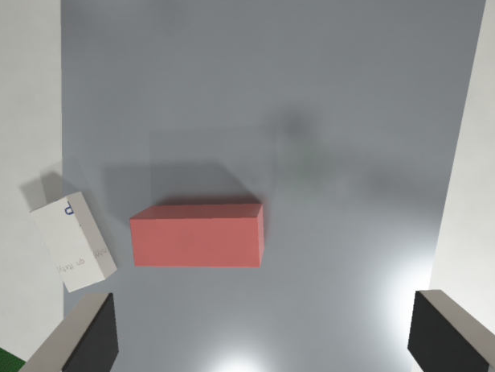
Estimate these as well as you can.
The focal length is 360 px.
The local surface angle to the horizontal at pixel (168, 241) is 0 deg.
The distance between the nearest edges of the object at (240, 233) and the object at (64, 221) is 39 millimetres.
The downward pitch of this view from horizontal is 78 deg.
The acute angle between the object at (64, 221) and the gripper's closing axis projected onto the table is 67 deg.
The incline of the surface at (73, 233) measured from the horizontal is 0 deg.
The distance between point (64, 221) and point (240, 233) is 140 millimetres.
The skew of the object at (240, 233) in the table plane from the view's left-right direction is 3 deg.
